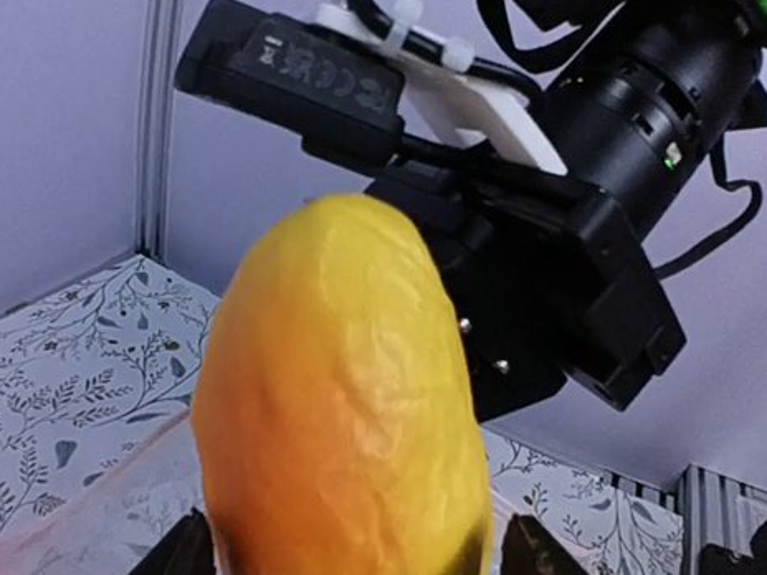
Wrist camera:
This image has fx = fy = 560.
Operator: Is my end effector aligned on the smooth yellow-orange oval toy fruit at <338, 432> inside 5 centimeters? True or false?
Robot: True.
